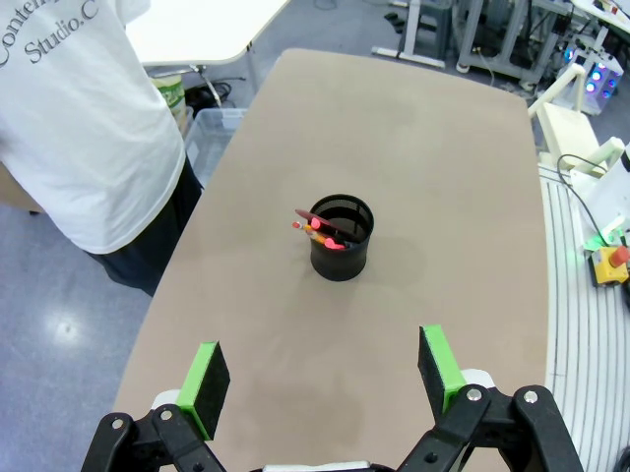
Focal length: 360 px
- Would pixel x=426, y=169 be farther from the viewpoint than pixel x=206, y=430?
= Yes.
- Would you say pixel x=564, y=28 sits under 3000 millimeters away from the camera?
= Yes.
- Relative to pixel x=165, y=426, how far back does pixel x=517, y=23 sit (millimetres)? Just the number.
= 1557
